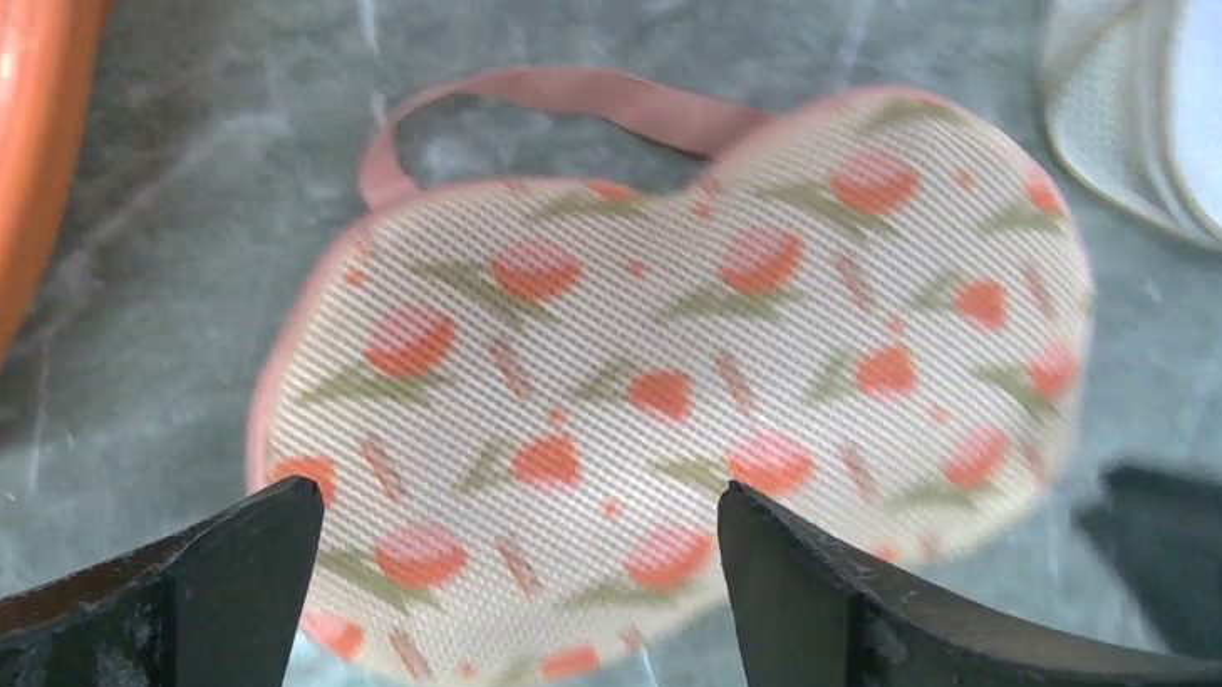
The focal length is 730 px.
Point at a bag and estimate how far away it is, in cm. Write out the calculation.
Location: (575, 347)
Endpoints: (249, 463), (1063, 203)
Apparent size = √((1063 - 249)² + (463 - 203)²) = 855 px
Real size ≈ 29.7 cm
Depth = focal length × real size / apparent size = 730 × 29.7 / 855 = 25.4 cm
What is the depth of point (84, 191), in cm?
25.0
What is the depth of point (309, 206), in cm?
26.3
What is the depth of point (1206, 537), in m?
0.202
